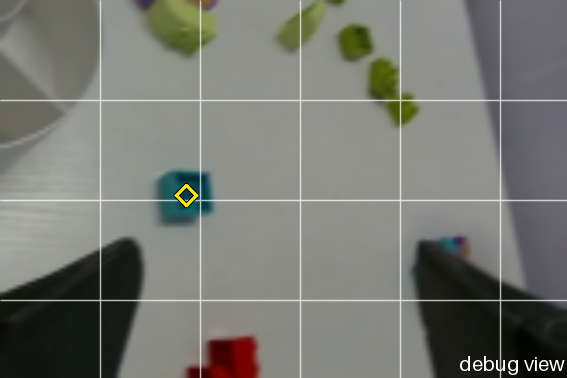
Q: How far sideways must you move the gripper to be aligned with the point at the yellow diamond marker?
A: 7.4 centimetres to the left.
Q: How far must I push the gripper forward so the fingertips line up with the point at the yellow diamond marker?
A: 14.5 centimetres.
